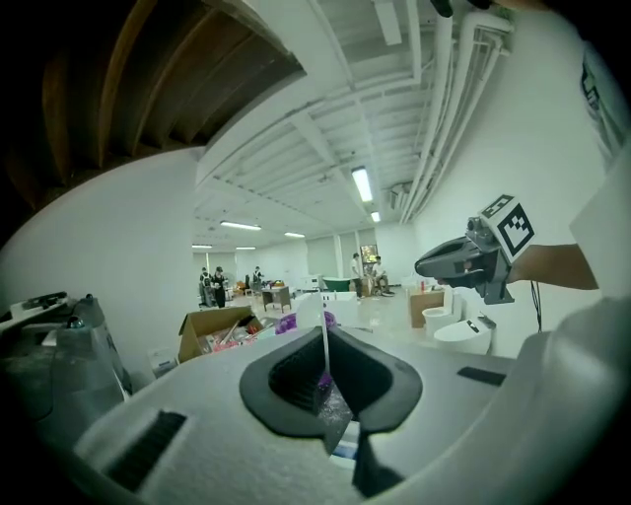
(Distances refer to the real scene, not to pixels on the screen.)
line length the spot at pixel (448, 178) to the spot at pixel (340, 301): 9.9 ft
point-to-point distance the spot at pixel (442, 141)–the spot at pixel (237, 138): 6.9 ft
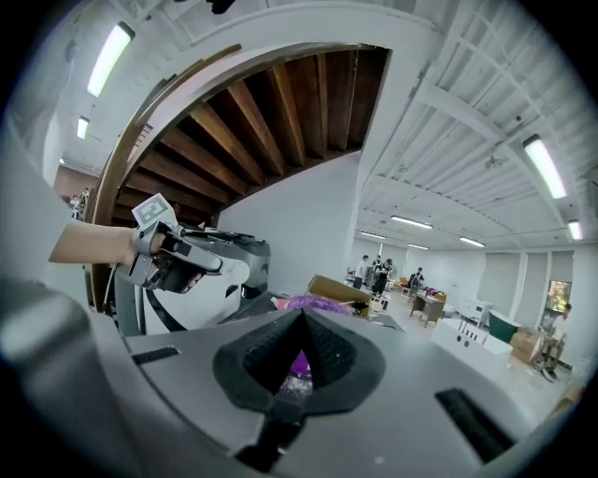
line length the spot at pixel (177, 211) to the spot at pixel (202, 180): 1.4 ft
point-to-point distance the spot at pixel (307, 246)–the spot at pixel (370, 159): 4.4 ft
